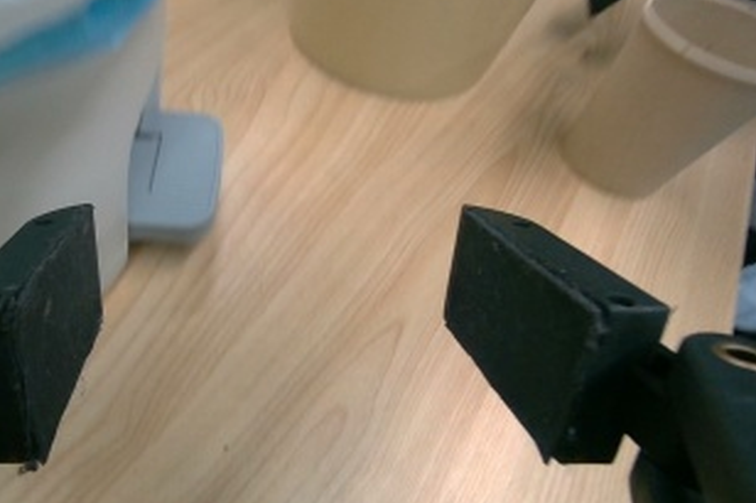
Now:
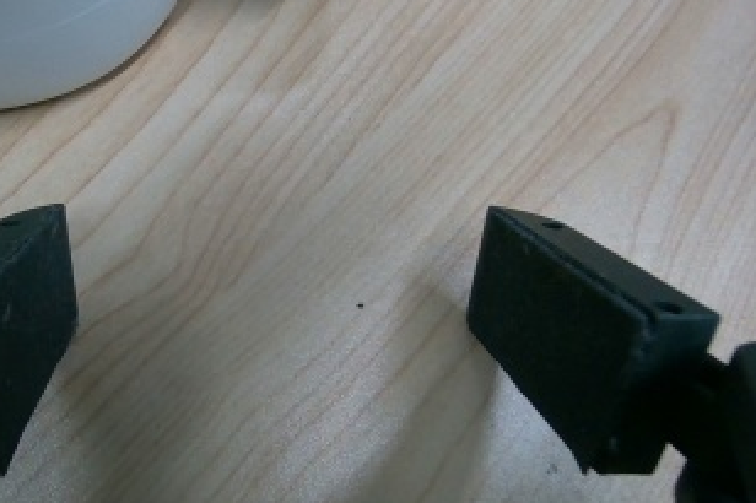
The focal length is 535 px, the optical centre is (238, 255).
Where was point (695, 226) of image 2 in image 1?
[407, 394]
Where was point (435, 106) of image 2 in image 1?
[272, 326]
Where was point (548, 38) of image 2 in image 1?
[337, 280]
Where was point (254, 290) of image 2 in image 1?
[167, 443]
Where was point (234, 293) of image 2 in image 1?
[156, 445]
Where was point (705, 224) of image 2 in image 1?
[412, 392]
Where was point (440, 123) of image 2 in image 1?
[274, 337]
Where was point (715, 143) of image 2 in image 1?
[421, 343]
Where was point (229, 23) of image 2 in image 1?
[155, 275]
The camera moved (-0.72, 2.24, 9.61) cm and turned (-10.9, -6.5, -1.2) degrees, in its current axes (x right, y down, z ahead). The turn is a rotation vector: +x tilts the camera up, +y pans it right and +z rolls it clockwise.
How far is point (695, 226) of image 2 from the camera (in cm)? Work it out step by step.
Same point in image 1: (407, 394)
Lens distortion: small
Without the rotation = (407, 394) rotated by (10.9, 6.5, 1.2) degrees = (468, 297)
Disparity in x = 468 - 695 = -227 px
Pixels from centre = 468 - 238 = 230 px
Depth = (focal length * move right - pixels from centre * move ahead) / disparity = (535 * (-0.72) - 230 * 9.61) / (-227) = (-385.2 - 2210.3) / (-227) = -2595.5 / (-227) = 11.4 cm
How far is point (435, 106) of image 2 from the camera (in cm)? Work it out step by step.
Same point in image 1: (272, 326)
Lens distortion: small
Without the rotation = (272, 326) rotated by (10.9, 6.5, 1.2) degrees = (333, 225)
Disparity in y = 225 - 106 = 119 px
Pixels from centre = 225 - 255 = -30 px
Depth = (focal length * move down - pixels from centre * move ahead) / disparity = (535 * 2.24 - (-30) * 9.61) / 119 = (1198.4 - (-288.3)) / 119 = 1486.7 / 119 = 12.5 cm
